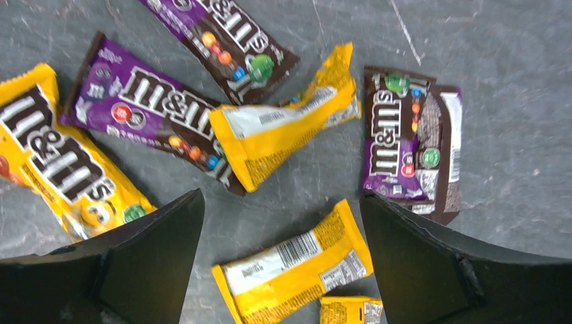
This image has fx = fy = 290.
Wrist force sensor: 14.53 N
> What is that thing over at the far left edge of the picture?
It is a yellow M&M's packet.
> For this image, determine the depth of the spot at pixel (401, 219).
approximately 100mm
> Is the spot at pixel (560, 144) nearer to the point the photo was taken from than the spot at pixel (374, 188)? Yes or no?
no
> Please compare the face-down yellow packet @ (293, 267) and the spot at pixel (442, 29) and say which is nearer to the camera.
the face-down yellow packet @ (293, 267)
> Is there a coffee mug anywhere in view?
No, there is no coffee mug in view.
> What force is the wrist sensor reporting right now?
14.53 N
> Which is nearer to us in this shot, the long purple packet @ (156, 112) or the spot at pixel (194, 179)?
the long purple packet @ (156, 112)
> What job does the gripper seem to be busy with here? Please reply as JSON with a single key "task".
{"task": "picking up small candy packets from a grey surface"}
